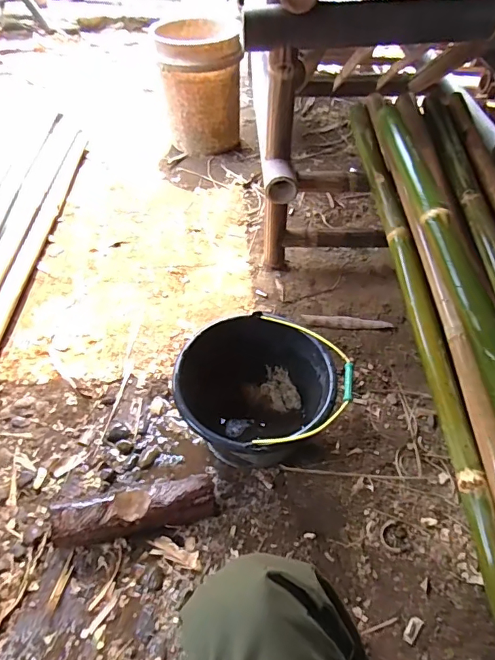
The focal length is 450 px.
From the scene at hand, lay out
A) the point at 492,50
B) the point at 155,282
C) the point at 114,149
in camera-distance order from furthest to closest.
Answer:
the point at 114,149
the point at 155,282
the point at 492,50

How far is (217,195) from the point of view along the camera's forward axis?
4.795ft

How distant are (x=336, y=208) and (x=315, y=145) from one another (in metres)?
0.434

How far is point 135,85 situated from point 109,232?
1090 millimetres

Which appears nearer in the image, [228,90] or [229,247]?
[229,247]

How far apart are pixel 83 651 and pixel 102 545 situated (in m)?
0.151

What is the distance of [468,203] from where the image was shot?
90.6cm

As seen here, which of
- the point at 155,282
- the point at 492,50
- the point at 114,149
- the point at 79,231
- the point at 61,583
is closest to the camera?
the point at 61,583

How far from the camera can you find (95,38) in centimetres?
238.3

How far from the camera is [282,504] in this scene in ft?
2.761

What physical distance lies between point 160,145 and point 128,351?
100.3cm

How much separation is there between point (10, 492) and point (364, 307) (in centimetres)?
87.6

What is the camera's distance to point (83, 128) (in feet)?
5.651

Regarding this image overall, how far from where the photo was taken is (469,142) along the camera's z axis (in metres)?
0.986

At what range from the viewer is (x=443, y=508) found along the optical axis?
841mm

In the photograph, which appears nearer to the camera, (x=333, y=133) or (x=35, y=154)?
(x=35, y=154)

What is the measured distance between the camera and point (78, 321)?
44.21 inches

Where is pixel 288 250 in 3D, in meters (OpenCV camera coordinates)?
(0.116, -0.225, 1.285)

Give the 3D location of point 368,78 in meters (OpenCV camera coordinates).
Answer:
(0.342, -0.707, 1.280)

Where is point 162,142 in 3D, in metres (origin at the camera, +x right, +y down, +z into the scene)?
(-0.328, -0.721, 1.747)

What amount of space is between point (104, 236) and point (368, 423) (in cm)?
91.8

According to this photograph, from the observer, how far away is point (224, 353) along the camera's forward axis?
2.943ft
